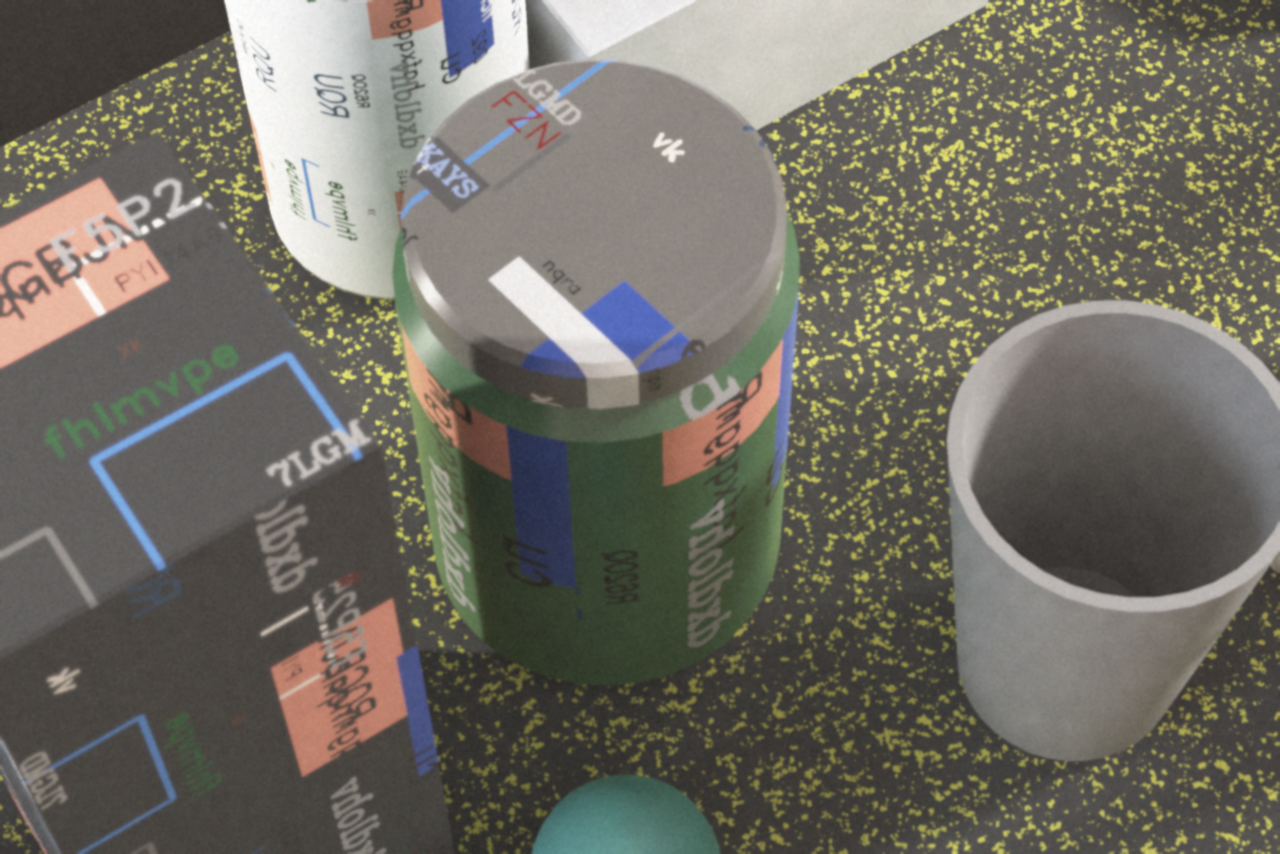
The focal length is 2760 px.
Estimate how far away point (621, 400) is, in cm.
51.3
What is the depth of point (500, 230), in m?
0.520
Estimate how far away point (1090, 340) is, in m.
0.562
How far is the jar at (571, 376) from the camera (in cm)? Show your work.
Physical size ≈ 7.7 cm
Endpoints: (411, 402), (794, 341)
Size in the image = sqrt((794 - 411)^2 + (402 - 341)^2) = 388 px
Distance = focal length * physical size / size in the image = 2760 * 7.7 / 388 = 54.8 cm
